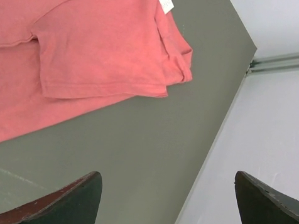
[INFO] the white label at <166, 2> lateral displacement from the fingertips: left: 0.3 inches
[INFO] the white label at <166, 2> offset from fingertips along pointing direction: 15.4 inches
